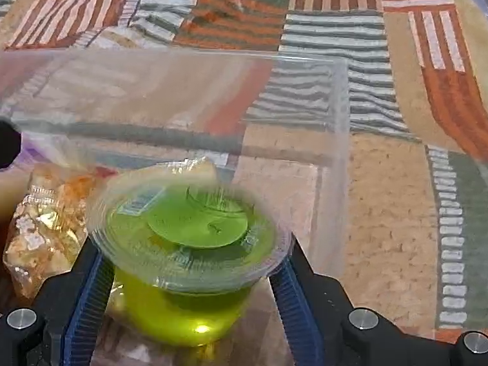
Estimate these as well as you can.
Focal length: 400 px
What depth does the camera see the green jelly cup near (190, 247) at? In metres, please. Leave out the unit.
0.103
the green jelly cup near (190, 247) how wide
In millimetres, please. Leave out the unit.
55
